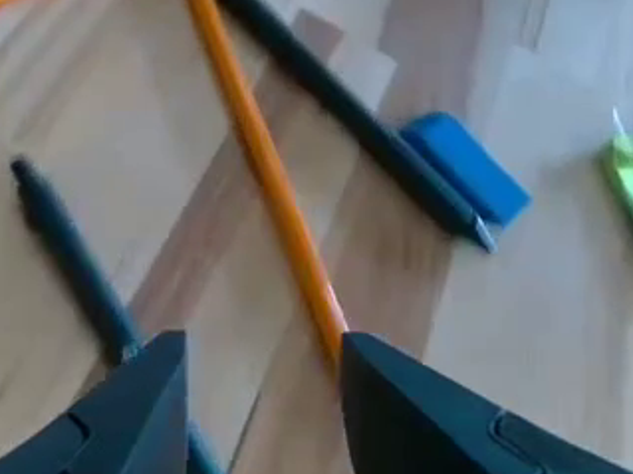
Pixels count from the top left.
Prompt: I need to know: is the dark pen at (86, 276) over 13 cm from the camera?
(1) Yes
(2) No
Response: (1)

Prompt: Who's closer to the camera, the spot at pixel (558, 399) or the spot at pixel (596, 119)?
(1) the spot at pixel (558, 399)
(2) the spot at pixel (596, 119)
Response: (1)

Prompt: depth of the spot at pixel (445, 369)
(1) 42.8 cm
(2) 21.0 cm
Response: (2)

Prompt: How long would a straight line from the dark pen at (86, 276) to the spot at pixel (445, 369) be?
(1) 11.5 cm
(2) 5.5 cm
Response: (1)

